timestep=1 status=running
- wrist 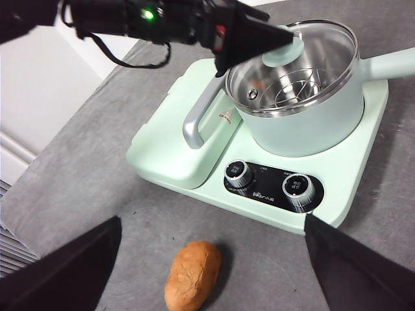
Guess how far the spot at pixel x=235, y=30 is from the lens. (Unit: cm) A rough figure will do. approximately 31 cm
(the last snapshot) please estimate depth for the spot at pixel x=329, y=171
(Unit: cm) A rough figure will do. approximately 34 cm
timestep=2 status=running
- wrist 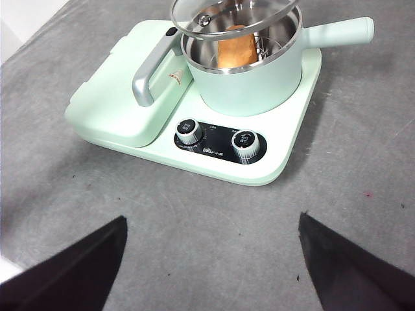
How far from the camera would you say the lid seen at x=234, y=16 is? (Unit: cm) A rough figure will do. approximately 41 cm
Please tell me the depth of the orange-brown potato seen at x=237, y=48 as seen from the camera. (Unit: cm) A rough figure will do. approximately 36 cm
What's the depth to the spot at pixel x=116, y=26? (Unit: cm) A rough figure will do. approximately 76 cm
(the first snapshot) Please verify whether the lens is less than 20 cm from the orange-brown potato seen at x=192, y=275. nope
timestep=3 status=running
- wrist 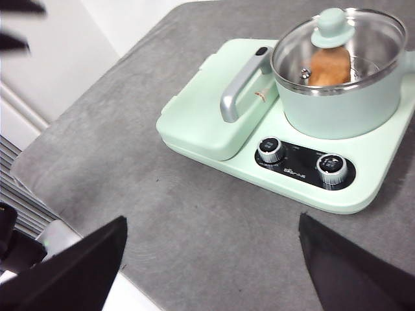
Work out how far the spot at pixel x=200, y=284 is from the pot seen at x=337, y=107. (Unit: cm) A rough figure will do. approximately 29 cm
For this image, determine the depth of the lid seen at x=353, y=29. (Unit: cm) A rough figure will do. approximately 34 cm
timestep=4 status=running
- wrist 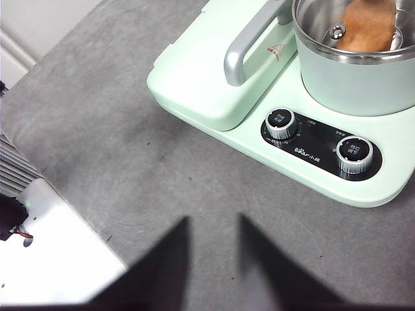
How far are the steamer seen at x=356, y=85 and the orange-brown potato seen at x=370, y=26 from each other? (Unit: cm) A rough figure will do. approximately 5 cm
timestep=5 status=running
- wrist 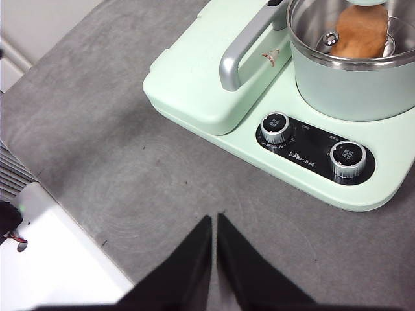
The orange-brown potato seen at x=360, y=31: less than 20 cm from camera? nope
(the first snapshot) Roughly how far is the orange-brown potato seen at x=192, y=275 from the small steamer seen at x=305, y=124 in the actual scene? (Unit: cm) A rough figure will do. approximately 22 cm
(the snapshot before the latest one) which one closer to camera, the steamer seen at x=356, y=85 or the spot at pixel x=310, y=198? the steamer seen at x=356, y=85
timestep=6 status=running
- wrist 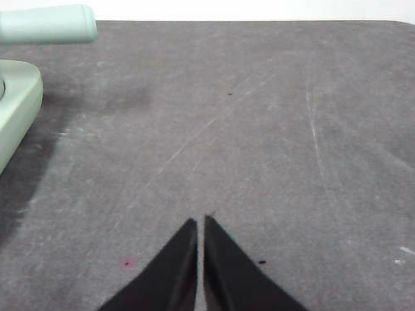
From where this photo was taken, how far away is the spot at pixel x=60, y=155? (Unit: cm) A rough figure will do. approximately 34 cm
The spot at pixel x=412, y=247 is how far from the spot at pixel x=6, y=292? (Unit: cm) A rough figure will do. approximately 27 cm
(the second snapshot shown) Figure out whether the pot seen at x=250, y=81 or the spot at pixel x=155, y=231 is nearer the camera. the pot seen at x=250, y=81
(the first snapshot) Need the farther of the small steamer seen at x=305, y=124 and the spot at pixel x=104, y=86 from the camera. the spot at pixel x=104, y=86
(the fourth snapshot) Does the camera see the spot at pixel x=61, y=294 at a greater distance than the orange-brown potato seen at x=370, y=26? yep
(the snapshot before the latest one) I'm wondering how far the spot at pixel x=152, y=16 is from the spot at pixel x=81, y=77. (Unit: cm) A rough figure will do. approximately 22 cm
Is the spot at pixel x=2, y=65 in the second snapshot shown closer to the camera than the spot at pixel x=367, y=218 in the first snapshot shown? nope
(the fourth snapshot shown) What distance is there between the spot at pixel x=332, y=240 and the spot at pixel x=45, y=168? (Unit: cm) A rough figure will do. approximately 50 cm
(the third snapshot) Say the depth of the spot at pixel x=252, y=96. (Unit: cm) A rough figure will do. approximately 45 cm
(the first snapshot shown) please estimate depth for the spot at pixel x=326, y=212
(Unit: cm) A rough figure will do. approximately 32 cm
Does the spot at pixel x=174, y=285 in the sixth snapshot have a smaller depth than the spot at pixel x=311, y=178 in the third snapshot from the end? yep
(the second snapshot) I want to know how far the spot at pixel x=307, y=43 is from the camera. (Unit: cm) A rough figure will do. approximately 37 cm
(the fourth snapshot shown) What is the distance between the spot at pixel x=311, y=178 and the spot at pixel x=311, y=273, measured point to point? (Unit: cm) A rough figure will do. approximately 10 cm
